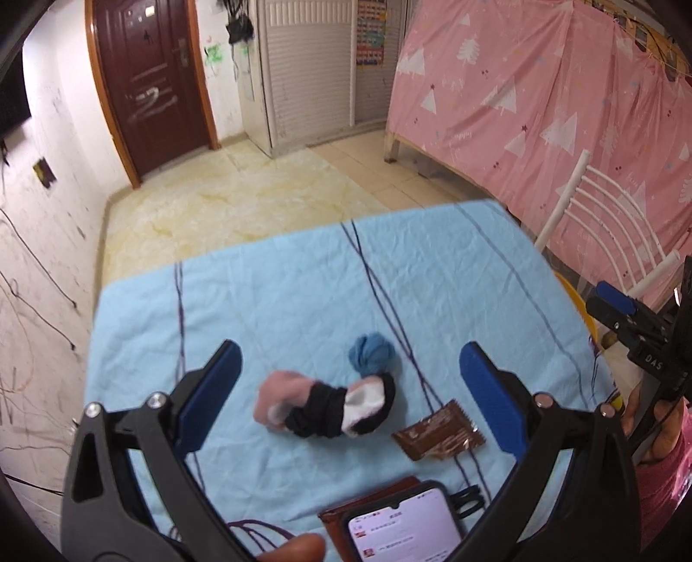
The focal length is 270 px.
Query: What's the distance from my viewpoint to the surface at (243, 183)?
Result: 165 cm or so.
Query: camera to the surface at (158, 255) distance pls
Result: I'd say 125 cm.
Query: From the camera, how far is the surface at (494, 151)?
Result: Roughly 115 cm.
Query: Measure the surface at (158, 255) to the surface at (352, 74), straight line.
Result: Roughly 190 cm in a straight line.
Query: How far away does the surface at (352, 74) sit from the point where this was shot?
Result: Its depth is about 168 cm.
